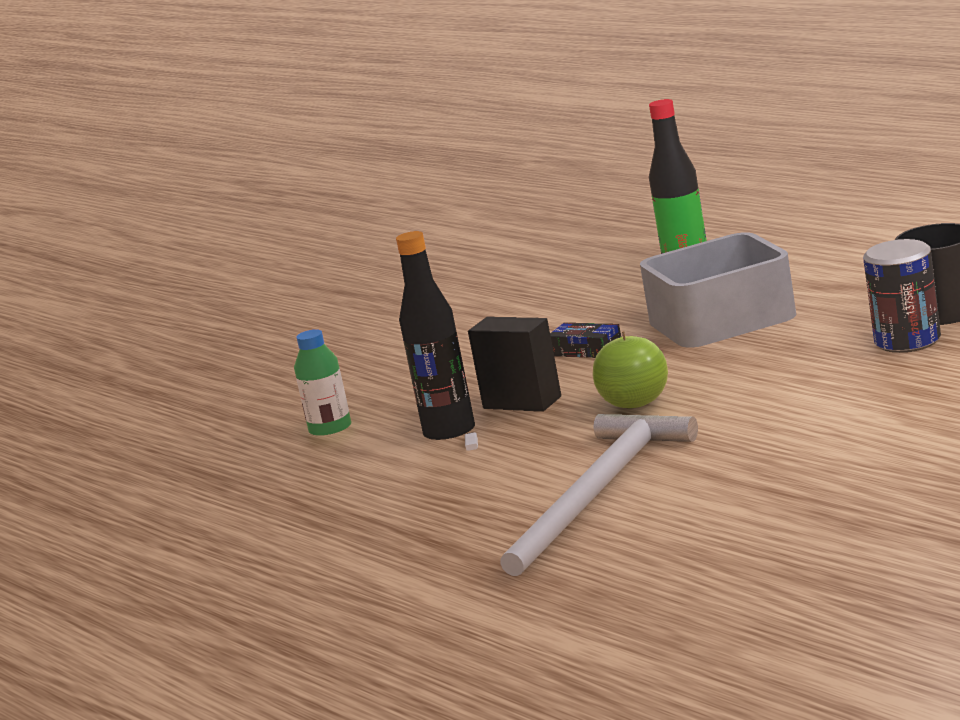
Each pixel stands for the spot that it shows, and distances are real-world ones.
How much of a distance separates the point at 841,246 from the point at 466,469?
2.332ft

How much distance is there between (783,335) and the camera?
252.9 centimetres

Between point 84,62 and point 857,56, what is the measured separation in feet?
6.58

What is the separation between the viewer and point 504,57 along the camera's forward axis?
4196 mm

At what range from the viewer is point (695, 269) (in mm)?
2657

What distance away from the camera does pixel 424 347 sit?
238.5 centimetres

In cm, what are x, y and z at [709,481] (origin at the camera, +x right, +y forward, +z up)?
(23.1, 218.7, -12.2)

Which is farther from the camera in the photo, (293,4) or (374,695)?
(293,4)

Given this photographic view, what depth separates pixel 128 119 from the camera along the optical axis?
430.0 centimetres

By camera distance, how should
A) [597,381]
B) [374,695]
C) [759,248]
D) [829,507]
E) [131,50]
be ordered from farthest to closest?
[131,50]
[759,248]
[597,381]
[829,507]
[374,695]

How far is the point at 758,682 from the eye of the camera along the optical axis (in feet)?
5.89

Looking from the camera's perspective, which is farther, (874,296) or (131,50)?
(131,50)

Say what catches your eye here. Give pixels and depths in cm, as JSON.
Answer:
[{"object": "can", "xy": [902, 295], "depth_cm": 238.3}]

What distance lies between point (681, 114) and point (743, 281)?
1.06 meters

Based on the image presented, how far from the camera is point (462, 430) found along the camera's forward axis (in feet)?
7.95

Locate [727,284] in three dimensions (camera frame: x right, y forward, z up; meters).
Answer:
(0.288, 2.533, 0.088)

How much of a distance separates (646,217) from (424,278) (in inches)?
29.65

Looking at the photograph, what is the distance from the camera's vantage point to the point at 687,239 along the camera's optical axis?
2.74m
